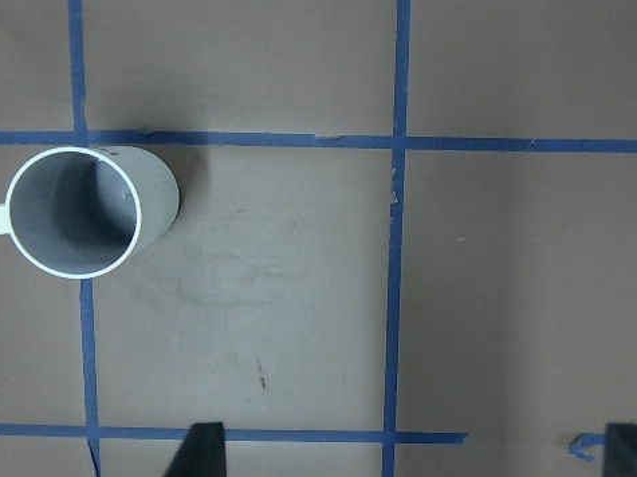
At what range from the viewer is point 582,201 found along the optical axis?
0.464m

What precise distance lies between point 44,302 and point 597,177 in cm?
43.9

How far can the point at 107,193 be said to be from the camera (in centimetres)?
48.7

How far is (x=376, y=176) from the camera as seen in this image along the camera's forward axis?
0.471m

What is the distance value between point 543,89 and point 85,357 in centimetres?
41.2

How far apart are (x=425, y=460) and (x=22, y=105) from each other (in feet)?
1.375

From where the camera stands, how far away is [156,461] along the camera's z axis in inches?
20.61

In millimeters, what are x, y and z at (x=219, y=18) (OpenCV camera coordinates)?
(-73, -162, 457)

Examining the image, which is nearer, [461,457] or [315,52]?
[315,52]

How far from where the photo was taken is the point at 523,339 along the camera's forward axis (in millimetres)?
486

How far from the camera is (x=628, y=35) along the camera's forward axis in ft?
1.444

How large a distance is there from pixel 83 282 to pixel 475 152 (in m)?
0.319

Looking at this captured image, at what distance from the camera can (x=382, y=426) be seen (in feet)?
1.661

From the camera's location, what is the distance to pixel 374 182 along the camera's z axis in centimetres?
47.2

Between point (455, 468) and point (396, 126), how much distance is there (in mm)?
281

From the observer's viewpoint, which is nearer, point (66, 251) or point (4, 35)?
point (66, 251)

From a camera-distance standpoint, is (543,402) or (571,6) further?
(543,402)

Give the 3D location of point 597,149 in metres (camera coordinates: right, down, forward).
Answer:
(0.211, -0.067, 0.456)

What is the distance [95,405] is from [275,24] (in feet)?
1.088

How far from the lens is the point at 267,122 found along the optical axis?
0.469 metres

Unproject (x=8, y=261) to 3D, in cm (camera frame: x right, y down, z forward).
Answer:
(-24.0, 1.8, 50.1)

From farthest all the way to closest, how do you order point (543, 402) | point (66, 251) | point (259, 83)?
point (543, 402) > point (259, 83) > point (66, 251)

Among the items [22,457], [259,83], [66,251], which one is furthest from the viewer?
[22,457]
